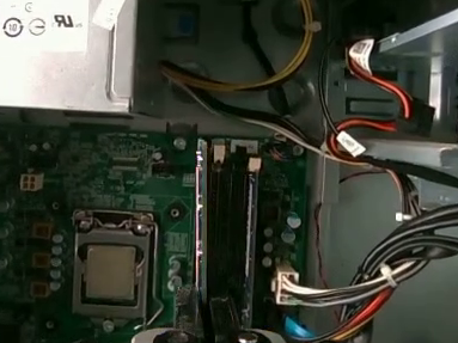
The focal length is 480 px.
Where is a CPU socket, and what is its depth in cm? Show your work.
Location: (116, 240)
Opposite edges: (115, 212), (115, 319)
Apparent span = 319 - 212 = 107 px
Actual span ~ 6.6 cm
Distance from the camera = focal length * actual span / apparent span = 480 * 6.6 / 107 = 29.6 cm
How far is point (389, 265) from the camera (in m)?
0.238
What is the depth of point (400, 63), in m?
0.267
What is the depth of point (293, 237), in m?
0.285
